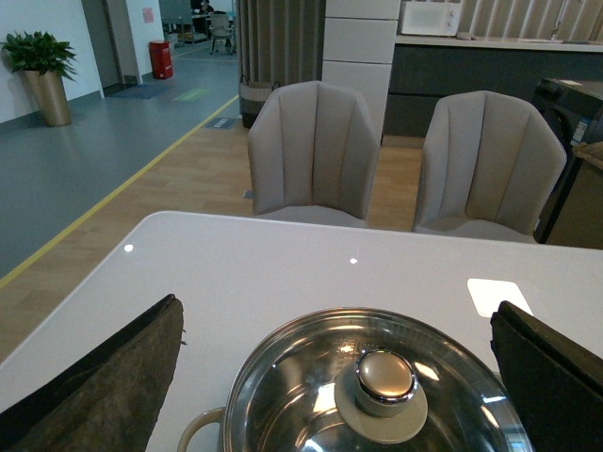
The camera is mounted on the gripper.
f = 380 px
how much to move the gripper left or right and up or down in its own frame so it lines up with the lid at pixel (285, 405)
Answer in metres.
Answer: left: 0.023 metres and down: 0.257 metres
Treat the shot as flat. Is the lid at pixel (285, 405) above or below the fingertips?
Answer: below
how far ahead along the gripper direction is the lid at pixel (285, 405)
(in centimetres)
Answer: 15.2 centimetres
